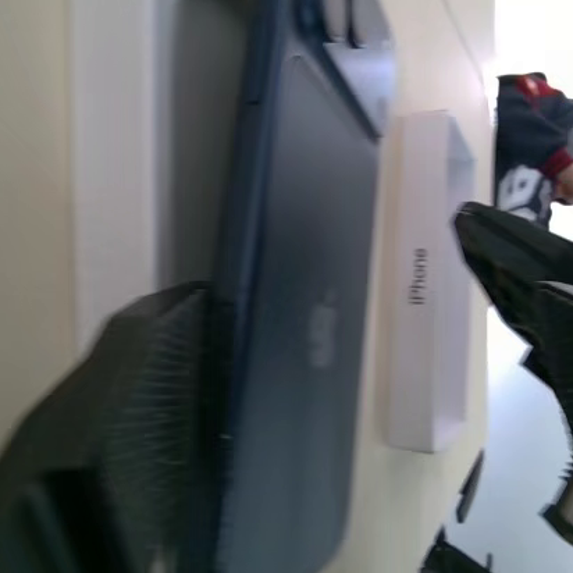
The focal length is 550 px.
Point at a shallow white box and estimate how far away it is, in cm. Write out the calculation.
Location: (431, 278)
Endpoints: (424, 451), (435, 111)
Size in the image = sqrt((435 - 424)^2 + (451 - 111)^2) = 340 px
Physical size ≈ 20.8 cm
Depth = focal length * physical size / size in the image = 550 * 20.8 / 340 = 33.6 cm
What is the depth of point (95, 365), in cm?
6.6
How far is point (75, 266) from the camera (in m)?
0.11
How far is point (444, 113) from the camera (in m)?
0.34
